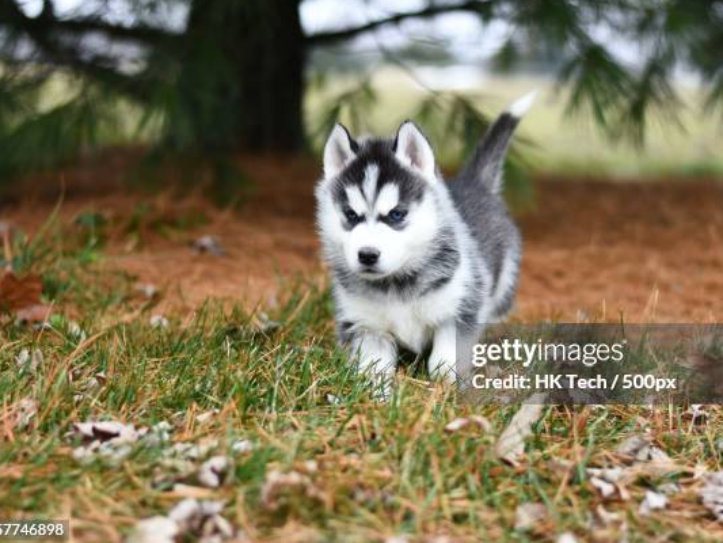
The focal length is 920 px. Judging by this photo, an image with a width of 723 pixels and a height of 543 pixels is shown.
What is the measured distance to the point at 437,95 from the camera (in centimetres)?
598

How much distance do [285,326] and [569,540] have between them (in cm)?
192

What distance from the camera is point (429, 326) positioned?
376 cm

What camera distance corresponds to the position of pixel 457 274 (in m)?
3.75

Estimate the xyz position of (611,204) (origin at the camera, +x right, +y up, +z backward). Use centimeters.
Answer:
(211, 57, -774)

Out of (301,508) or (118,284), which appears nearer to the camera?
(301,508)

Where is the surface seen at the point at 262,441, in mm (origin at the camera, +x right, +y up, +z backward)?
(-309, -532, -2880)

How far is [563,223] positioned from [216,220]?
2.66m

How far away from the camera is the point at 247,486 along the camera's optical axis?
2.63 meters

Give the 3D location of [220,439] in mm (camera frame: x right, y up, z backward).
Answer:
(-438, -521, -2867)

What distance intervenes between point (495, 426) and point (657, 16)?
3.61 meters

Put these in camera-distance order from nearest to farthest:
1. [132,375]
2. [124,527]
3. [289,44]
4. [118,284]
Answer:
[124,527] → [132,375] → [118,284] → [289,44]

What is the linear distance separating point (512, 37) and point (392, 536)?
3.89m

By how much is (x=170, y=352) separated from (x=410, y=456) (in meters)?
1.29

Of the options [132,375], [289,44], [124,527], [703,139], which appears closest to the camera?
[124,527]

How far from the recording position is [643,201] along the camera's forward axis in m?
7.92

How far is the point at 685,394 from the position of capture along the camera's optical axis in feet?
11.5

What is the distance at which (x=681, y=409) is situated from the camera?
135 inches

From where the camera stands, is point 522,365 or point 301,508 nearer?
point 301,508

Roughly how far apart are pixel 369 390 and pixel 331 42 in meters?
4.89

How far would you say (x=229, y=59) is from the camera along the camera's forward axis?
6.22m

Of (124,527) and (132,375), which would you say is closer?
(124,527)

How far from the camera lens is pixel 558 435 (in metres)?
3.17
